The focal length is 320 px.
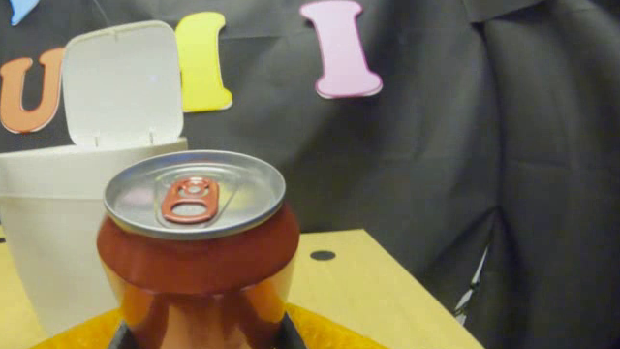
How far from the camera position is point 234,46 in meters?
0.710

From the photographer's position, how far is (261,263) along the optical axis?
0.271 ft

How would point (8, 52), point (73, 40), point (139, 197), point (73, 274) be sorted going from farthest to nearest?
1. point (8, 52)
2. point (73, 40)
3. point (73, 274)
4. point (139, 197)

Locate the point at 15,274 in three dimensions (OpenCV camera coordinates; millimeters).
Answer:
(-543, 237, 361)

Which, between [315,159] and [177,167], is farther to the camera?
[315,159]

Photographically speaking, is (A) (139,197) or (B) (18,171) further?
(B) (18,171)

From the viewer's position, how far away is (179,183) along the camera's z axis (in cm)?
9.1

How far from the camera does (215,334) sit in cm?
8.3

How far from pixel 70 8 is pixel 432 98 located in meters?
1.126

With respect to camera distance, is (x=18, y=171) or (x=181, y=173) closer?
(x=181, y=173)

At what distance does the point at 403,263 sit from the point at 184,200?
82.8 centimetres

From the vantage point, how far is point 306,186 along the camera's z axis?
75.4 centimetres

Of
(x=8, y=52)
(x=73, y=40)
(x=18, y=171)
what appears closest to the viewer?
(x=18, y=171)

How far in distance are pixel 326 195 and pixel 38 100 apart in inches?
36.02

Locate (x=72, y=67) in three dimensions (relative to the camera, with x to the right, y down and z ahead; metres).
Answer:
(-0.342, -0.190, 0.334)

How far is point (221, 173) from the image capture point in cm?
10.2

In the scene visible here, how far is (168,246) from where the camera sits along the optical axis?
0.072 meters

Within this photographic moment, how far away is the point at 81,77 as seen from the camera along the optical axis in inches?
13.54

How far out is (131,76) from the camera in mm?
361

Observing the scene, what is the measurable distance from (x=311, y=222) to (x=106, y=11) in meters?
0.922

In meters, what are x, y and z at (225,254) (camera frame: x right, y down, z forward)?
(-0.021, 0.024, 0.077)

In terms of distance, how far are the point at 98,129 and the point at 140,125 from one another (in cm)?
7.5

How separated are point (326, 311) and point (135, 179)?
41.2 cm
